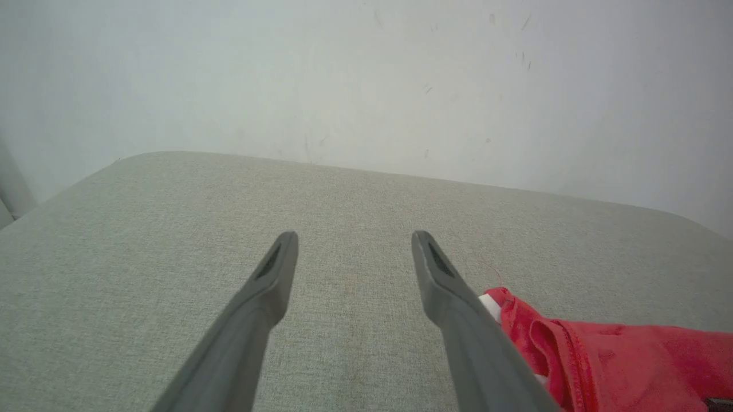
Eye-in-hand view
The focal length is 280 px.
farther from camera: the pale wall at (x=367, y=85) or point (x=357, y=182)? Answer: the pale wall at (x=367, y=85)
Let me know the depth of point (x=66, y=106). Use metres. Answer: roughly 0.589m
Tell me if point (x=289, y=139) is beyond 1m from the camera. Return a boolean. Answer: false
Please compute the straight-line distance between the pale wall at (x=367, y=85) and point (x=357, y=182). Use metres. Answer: roughly 0.257m
